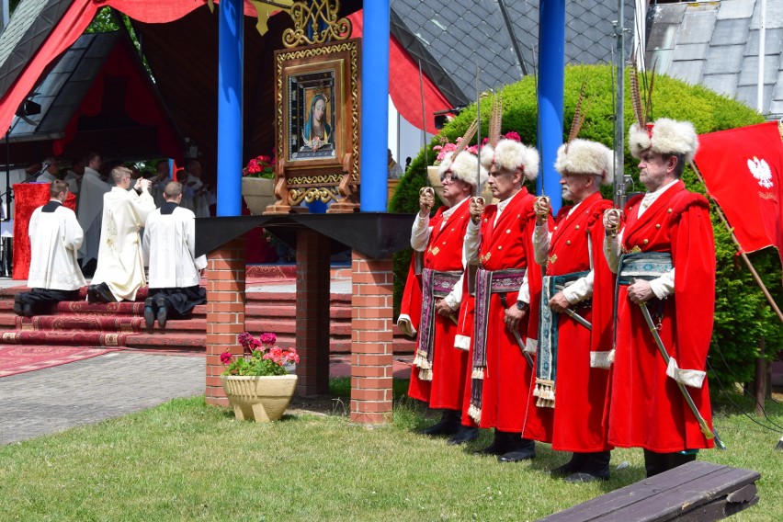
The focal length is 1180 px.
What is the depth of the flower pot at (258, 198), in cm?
966.4
